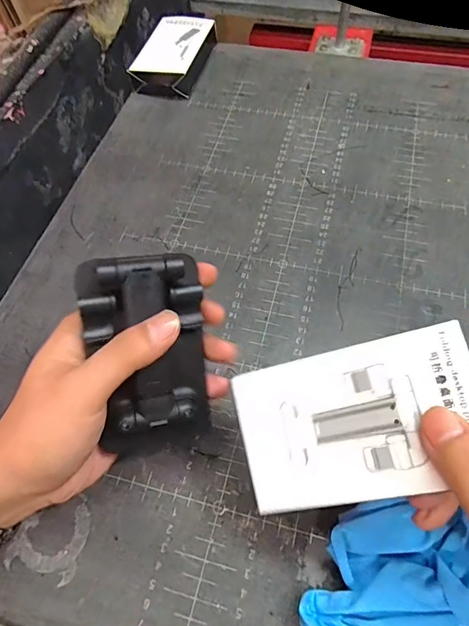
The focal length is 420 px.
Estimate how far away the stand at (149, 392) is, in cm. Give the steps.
Edges: (128, 256), (157, 449)
True size ≈ 10.6 cm
Size in the image = √((157 - 128)² + (449 - 256)²) = 195 px
Distance = focal length · true size / size in the image = 420 · 10.6 / 195 = 22.8 cm
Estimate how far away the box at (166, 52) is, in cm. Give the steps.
Edges: (194, 15), (152, 96)
True size ≈ 10.8 cm
Size in the image = √((194 - 152)² + (96 - 15)²) = 91 px
Distance = focal length · true size / size in the image = 420 · 10.8 / 91 = 49.8 cm
